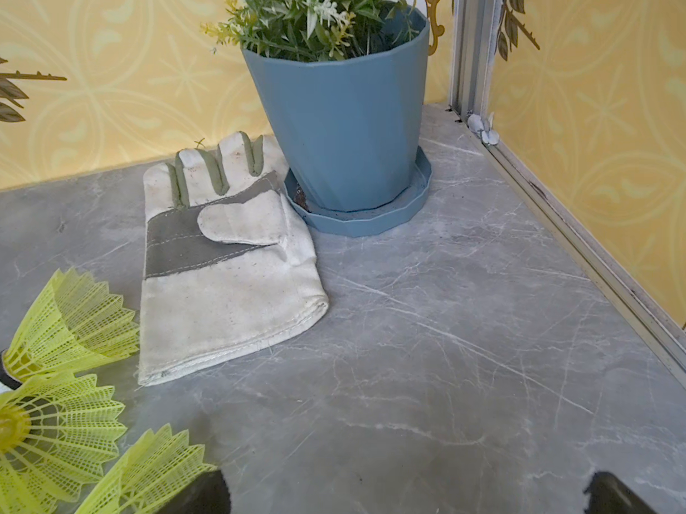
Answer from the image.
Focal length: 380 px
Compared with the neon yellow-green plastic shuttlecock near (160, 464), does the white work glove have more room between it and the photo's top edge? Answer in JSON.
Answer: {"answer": "no"}
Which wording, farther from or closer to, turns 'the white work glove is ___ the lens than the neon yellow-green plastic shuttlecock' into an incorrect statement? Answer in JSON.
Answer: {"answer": "closer to"}
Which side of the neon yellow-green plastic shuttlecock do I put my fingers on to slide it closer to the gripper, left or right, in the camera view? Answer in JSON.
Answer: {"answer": "left"}
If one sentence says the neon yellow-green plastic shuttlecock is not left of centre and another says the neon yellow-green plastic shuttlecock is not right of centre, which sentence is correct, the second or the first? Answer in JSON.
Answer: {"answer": "the second"}
